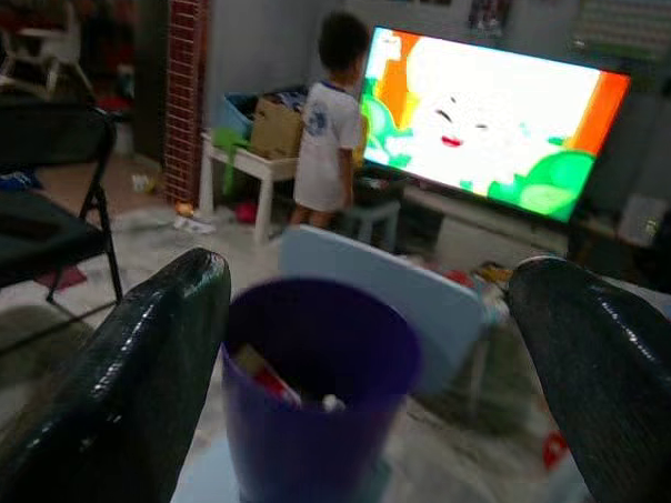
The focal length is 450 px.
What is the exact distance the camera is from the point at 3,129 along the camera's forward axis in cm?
85.2

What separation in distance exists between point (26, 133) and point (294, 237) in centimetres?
58.4

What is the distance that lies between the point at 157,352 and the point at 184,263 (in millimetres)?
34

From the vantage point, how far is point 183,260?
102 millimetres

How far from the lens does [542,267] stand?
0.313 feet

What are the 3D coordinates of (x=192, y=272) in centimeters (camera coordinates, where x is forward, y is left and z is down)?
(8.7, 2.7, 0.4)

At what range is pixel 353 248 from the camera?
2.543 ft

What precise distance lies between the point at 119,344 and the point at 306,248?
756 mm

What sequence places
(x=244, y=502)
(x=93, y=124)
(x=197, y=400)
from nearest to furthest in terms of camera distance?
(x=197, y=400) → (x=244, y=502) → (x=93, y=124)

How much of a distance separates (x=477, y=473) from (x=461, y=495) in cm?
9.2

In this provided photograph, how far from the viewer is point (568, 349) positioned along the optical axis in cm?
7.9

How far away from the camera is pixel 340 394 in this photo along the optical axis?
0.790 meters

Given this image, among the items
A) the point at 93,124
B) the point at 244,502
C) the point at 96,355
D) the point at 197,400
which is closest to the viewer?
the point at 96,355

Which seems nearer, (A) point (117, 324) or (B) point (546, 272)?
(A) point (117, 324)

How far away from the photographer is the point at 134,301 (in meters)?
0.072

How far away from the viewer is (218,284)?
9.4 cm

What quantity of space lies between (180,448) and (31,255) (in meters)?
1.134

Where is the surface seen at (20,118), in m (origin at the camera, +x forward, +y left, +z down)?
(0.859, 0.601, -0.254)

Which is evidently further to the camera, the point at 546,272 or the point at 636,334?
the point at 546,272

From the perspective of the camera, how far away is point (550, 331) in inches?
3.35

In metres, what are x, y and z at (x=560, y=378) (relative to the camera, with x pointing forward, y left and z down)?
(0.082, -0.040, 0.023)

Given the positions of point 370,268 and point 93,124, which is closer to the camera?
point 370,268
